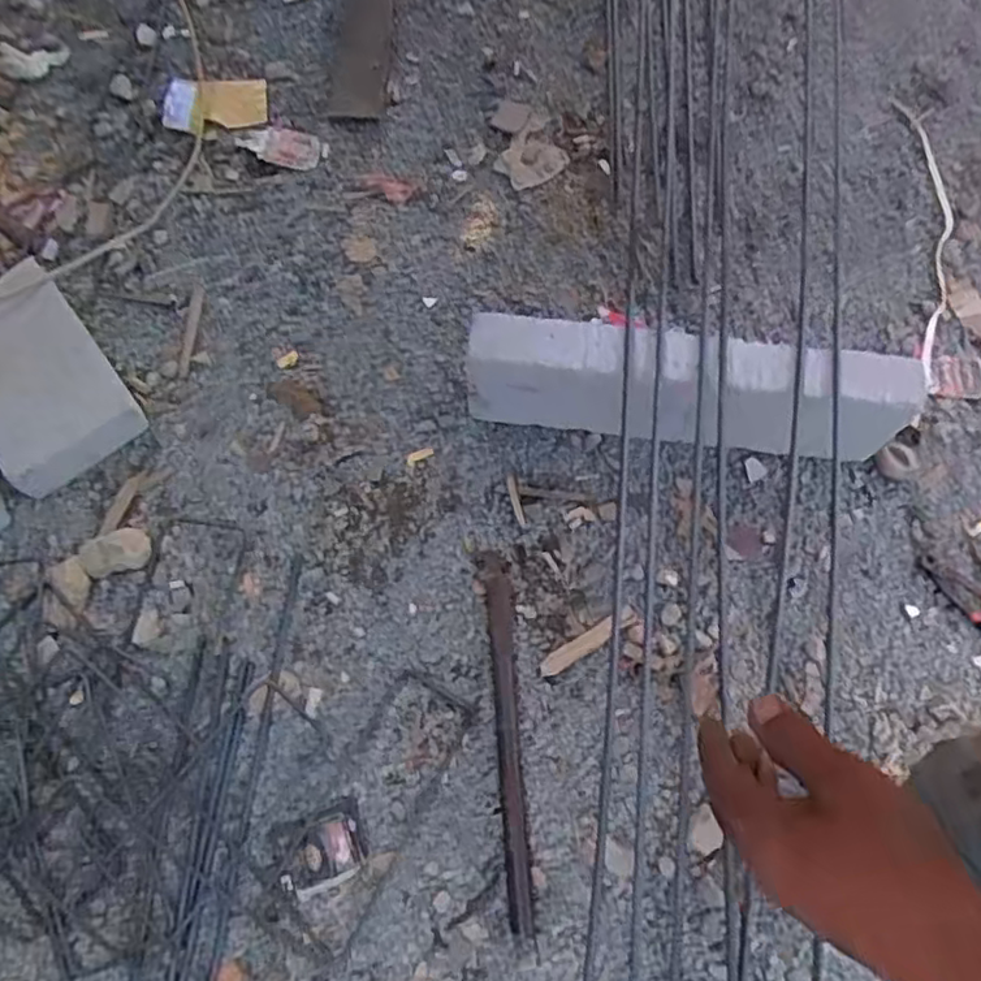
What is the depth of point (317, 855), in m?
1.03
